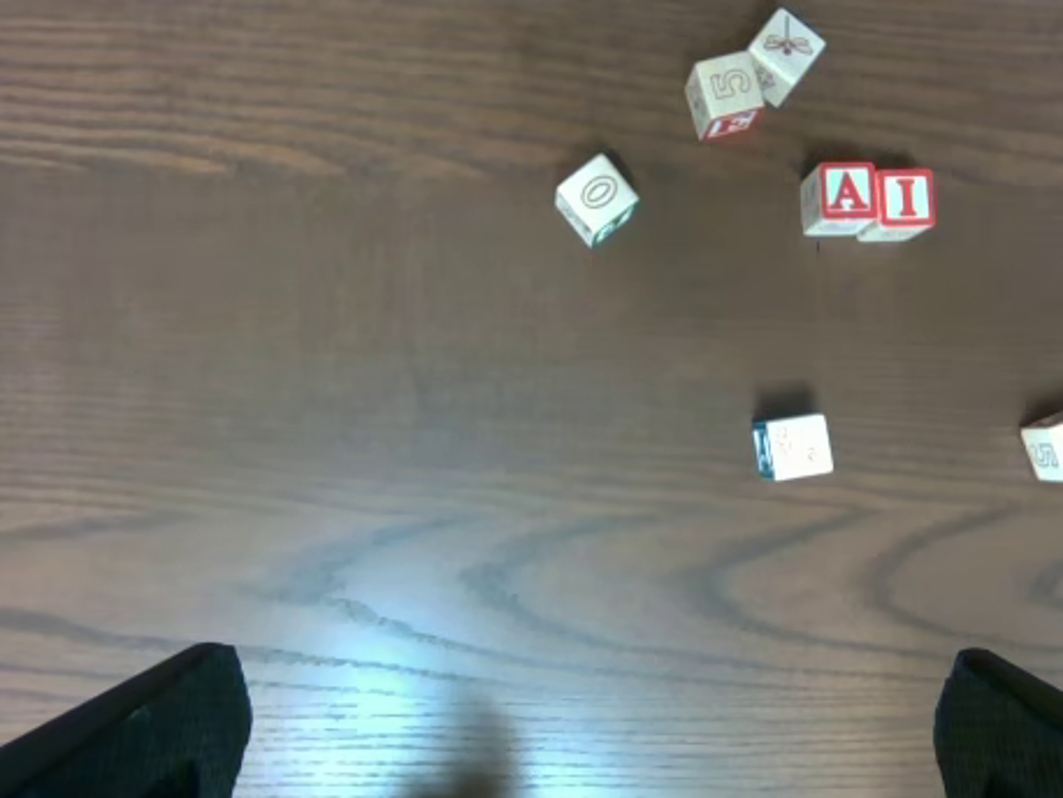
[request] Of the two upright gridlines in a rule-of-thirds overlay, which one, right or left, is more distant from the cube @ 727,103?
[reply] left
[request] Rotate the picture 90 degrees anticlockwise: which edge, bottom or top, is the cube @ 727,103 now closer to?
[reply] top
